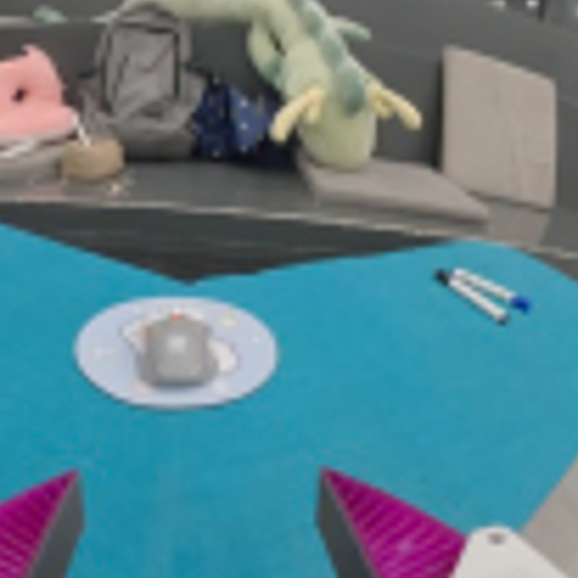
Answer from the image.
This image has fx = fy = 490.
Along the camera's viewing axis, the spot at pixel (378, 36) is 189.2 cm out.
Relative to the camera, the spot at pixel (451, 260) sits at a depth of 86.5 cm.
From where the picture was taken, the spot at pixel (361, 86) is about 108.5 cm away.
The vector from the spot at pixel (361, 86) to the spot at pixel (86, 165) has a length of 66.8 cm.
